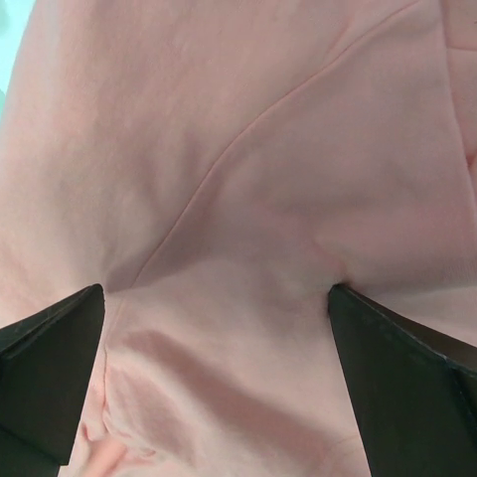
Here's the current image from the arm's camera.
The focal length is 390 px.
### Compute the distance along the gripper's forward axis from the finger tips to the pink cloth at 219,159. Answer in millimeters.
23mm

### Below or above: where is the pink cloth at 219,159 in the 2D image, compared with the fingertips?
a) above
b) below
a

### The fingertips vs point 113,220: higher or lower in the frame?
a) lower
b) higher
a

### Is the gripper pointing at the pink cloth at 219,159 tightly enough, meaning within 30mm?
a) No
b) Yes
a

